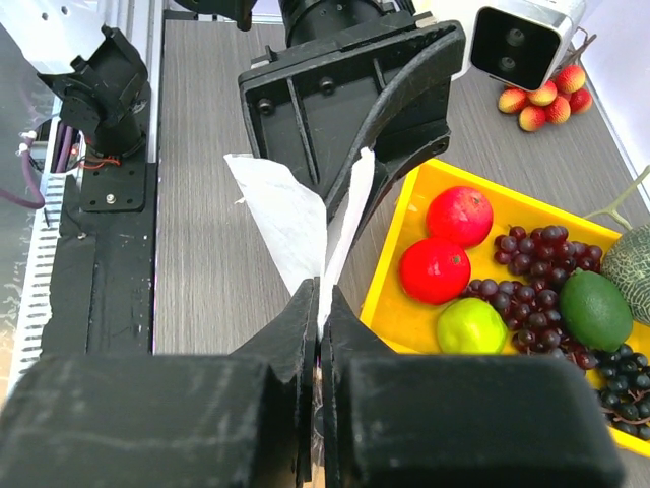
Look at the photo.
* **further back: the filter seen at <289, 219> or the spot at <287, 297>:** spot at <287, 297>
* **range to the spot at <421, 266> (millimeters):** 431
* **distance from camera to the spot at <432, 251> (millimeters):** 434
